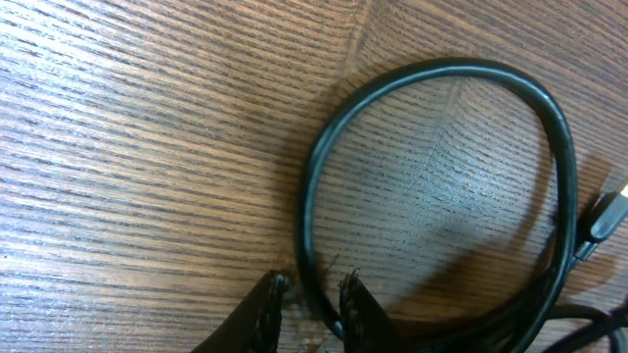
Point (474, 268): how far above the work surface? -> Approx. 0.0 centimeters
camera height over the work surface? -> Approx. 8.5 centimeters
